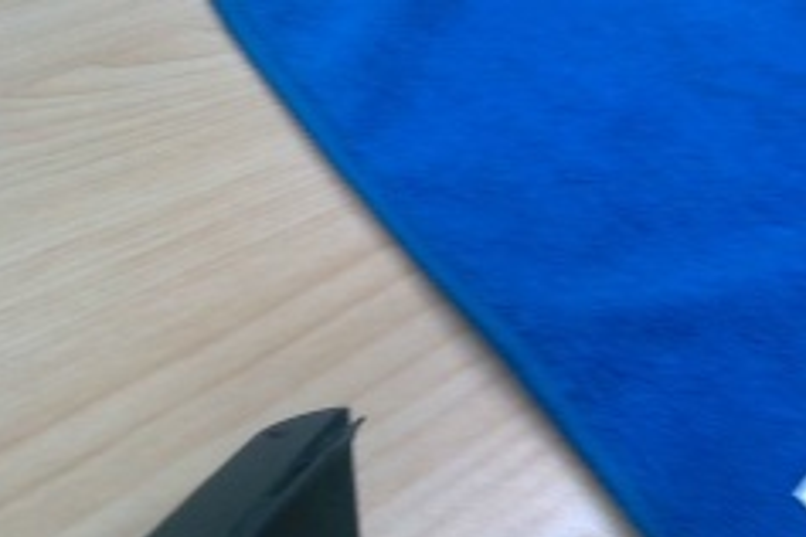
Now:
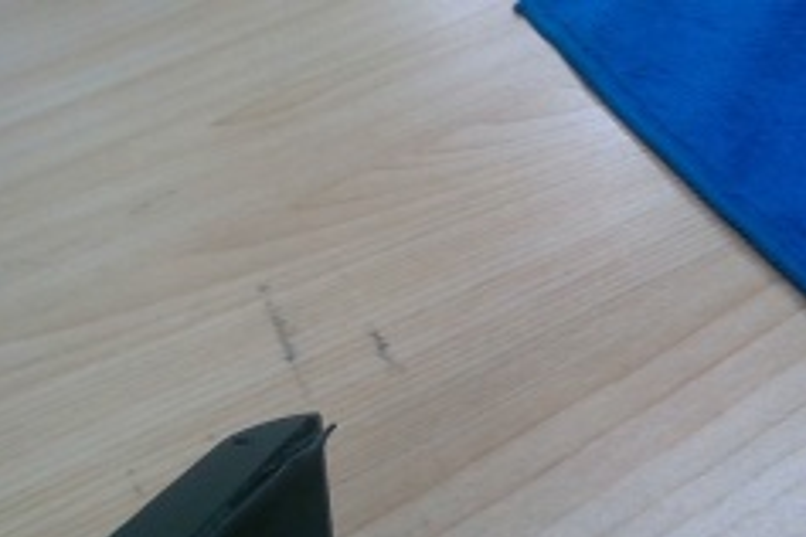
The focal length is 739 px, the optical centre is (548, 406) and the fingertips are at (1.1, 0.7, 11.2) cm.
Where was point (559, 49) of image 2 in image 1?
out of view
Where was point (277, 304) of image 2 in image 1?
out of view
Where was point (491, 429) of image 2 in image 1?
[26, 416]
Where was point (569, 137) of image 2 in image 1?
[192, 85]
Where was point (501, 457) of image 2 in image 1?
[31, 447]
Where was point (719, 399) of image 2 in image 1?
[297, 374]
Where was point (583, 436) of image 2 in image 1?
[134, 420]
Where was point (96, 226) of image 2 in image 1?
out of view
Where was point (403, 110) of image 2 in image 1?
[0, 45]
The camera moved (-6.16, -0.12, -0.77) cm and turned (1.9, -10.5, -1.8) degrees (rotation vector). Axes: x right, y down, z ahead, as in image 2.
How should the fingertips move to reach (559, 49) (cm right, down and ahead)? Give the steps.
Same point in image 1: out of view, so can't triangulate
Depth by eye ≈ 24.5 cm
Right of the camera = (x − centre x) × depth ÷ focal length = (559 − 548) × 24.5 ÷ 739 = 0.4 cm
Down from the camera = (y − centre y) × depth ÷ focal length = (49 − 406) × 24.5 ÷ 739 = -11.8 cm
From the fingertips = (right, down, depth) − fingertips = (0.4, -11.8, 24.5) − (1.1, 0.7, 11.2) = (-0.7, -12.5, 13.3) cm
Between the fingers? no
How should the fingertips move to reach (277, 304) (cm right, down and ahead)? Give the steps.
Same point in image 1: out of view, so can't triangulate
Depth by eye ≈ 19.3 cm
Right of the camera = (x − centre x) × depth ÷ focal length = (277 − 548) × 19.3 ÷ 739 = -7.1 cm
Down from the camera = (y − centre y) × depth ÷ focal length = (304 − 406) × 19.3 ÷ 739 = -2.7 cm
From the fingertips = (right, down, depth) − fingertips = (-7.1, -2.7, 19.3) − (1.1, 0.7, 11.2) = (-8.2, -3.4, 8.1) cm
Between the fingers? no
